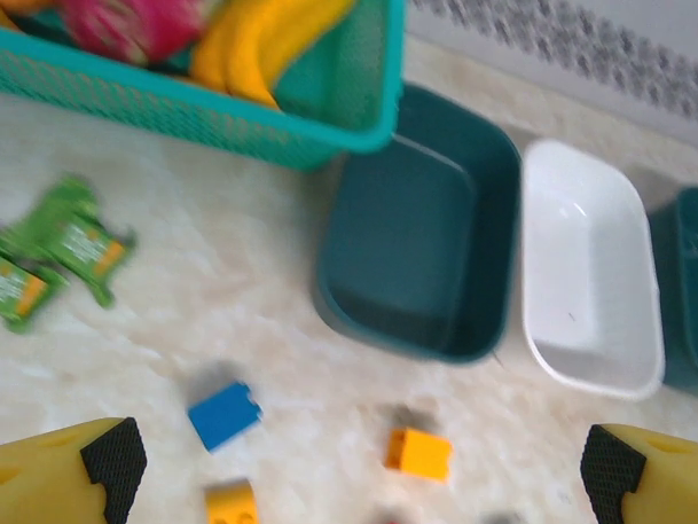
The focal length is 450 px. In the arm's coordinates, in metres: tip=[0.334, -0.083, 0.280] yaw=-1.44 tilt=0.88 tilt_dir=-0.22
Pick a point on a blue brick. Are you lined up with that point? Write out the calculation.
Blue brick: at (227, 413)
Spot straight below the gripper: (224, 445)
Gap right in the image ≈ 0.000 m
Gap up in the image ≈ 0.021 m
Image right, in the arm's axes = (cos(yaw), sin(yaw)) = (cos(-1.44), sin(-1.44)) = (0.130, -0.991)
Image up, in the arm's axes = (-sin(yaw), cos(yaw)) = (0.991, 0.130)
Move = gap right × image right + gap up × image up = 0.000 × (0.130, -0.991) + 0.021 × (0.991, 0.130) = (0.021, 0.003) m
New position = tip + move = (0.334, -0.083) + (0.021, 0.003) = (0.355, -0.080) m
Length of the move = √(0.021² + 0.003²) = 0.021 m
Lined up (within 0.02 m)? 0.021 ≥ 0.02, so no
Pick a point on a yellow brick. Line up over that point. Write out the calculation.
Yellow brick: at (418, 453)
Spot straight below the gripper: (224, 445)
Gap right in the image ≈ 0.144 m
Gap up in the image ≈ -0.005 m
Image right, in the arm's axes = (cos(yaw), sin(yaw)) = (cos(-1.44), sin(-1.44)) = (0.130, -0.991)
Image up, in the arm's axes = (-sin(yaw), cos(yaw)) = (0.991, 0.130)
Move = gap right × image right + gap up × image up = 0.144 × (0.130, -0.991) + (-0.005) × (0.991, 0.130) = (0.014, -0.143) m
New position = tip + move = (0.334, -0.083) + (0.014, -0.143) = (0.348, -0.226) m
Length of the move = √(0.014² + (-0.143)²) = 0.144 m
Lined up already (within 0.02 m)? 0.144 ≥ 0.02, so no
